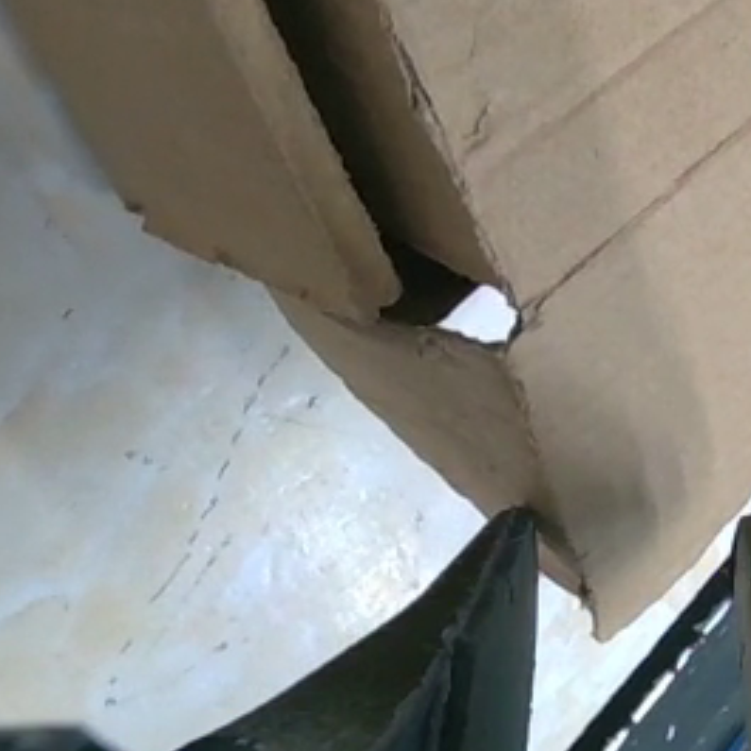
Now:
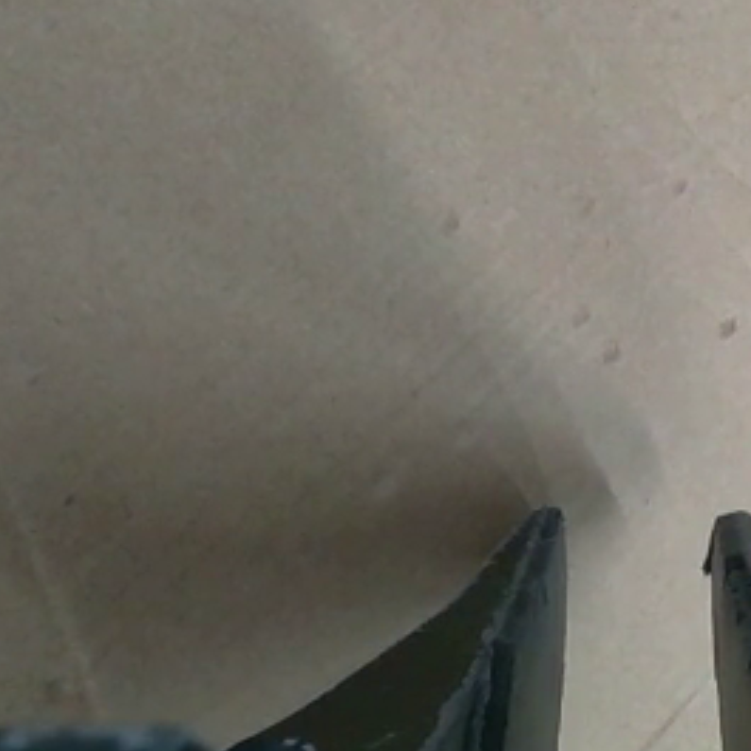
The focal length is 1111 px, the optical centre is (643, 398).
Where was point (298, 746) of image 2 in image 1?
on the gripper
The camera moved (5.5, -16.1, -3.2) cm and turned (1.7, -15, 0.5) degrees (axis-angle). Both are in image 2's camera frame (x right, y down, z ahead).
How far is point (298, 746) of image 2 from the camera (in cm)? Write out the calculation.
In image 1: it moves with the camera, so can't triangulate
Depth by eye ≈ 7.4 cm
